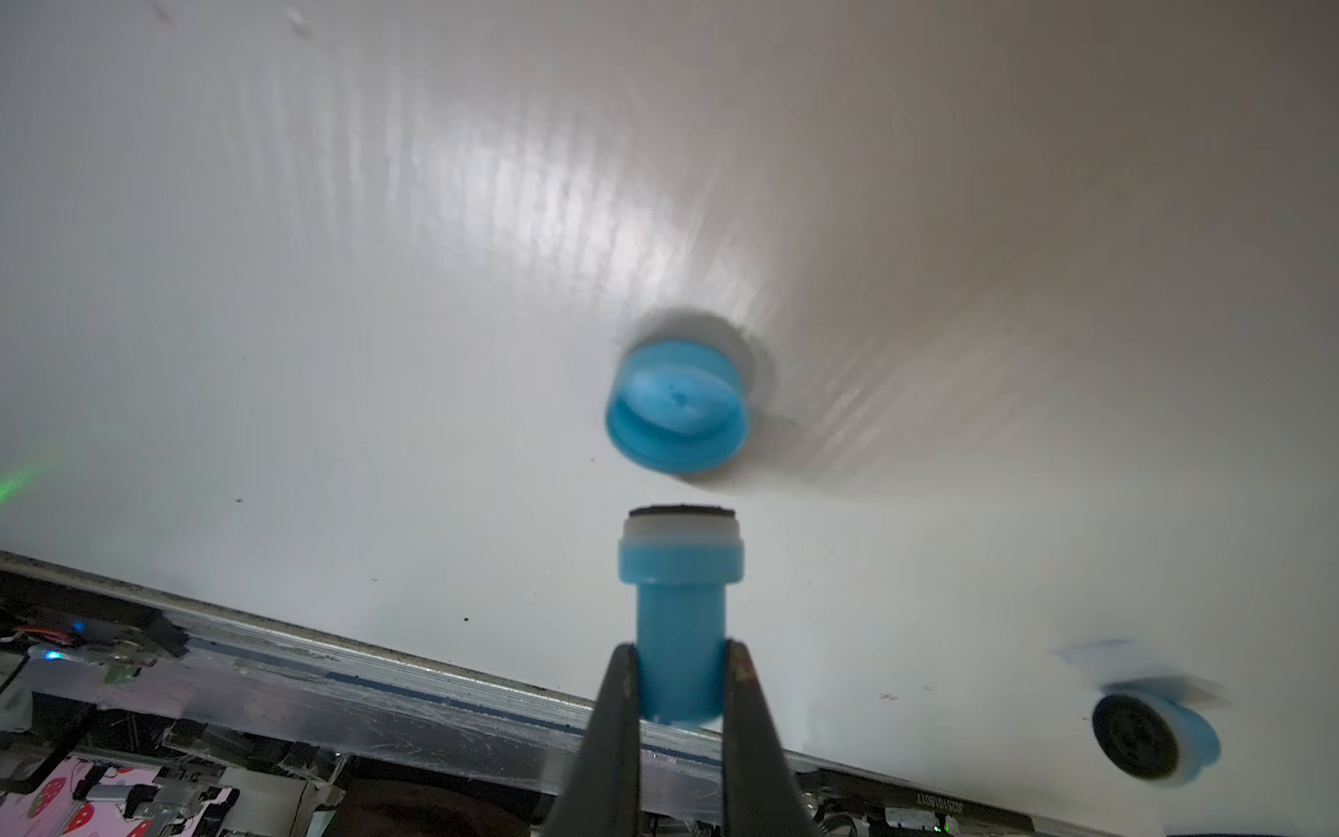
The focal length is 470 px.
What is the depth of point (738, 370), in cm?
8.5
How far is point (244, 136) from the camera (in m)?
0.063
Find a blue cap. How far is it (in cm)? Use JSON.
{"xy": [676, 420], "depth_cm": 8.9}
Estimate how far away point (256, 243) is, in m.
0.074
